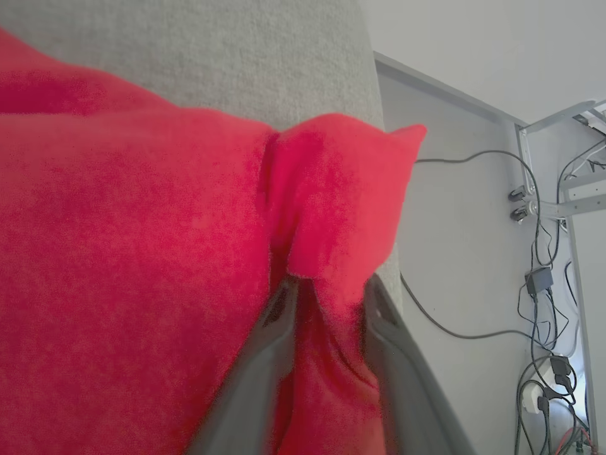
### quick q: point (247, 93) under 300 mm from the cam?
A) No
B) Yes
B)

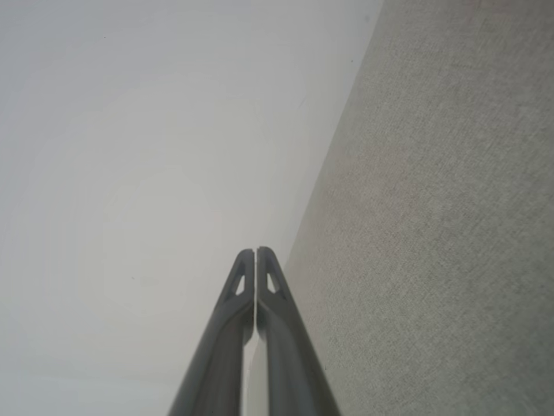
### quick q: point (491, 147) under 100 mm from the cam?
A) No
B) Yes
A)

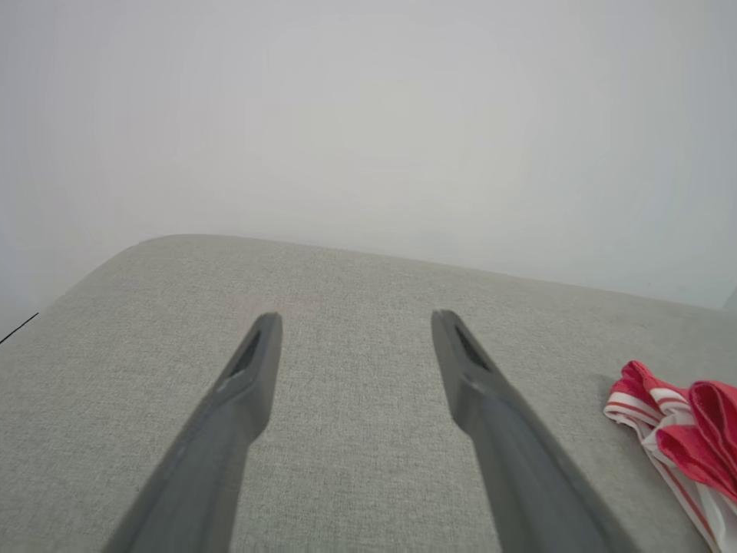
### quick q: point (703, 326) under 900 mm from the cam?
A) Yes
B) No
A)

